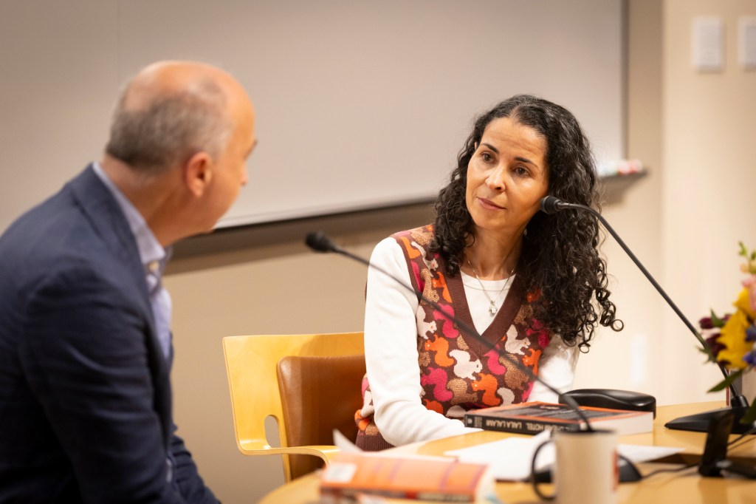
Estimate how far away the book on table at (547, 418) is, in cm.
502.2
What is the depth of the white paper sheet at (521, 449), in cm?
479.3
